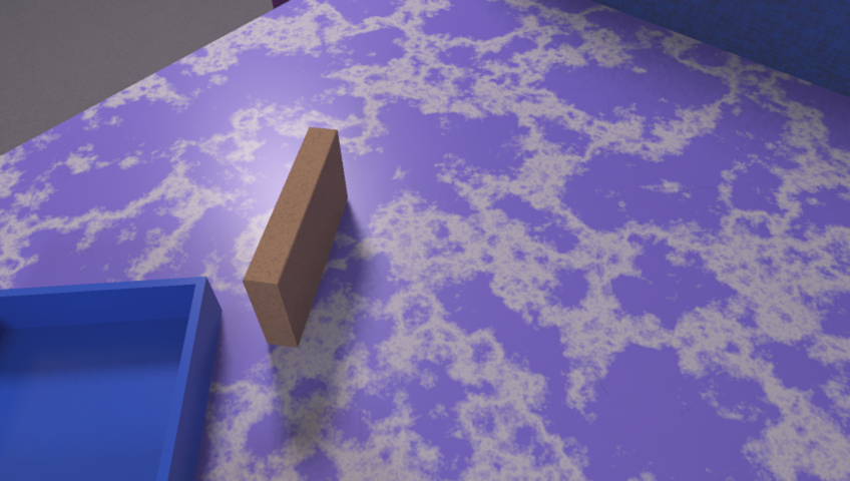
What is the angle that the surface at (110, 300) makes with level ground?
90 degrees.
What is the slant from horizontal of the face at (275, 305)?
90 degrees.
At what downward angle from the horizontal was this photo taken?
50 degrees.
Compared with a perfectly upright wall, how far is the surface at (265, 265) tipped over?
90 degrees.
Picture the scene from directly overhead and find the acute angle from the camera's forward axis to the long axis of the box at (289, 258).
10 degrees.
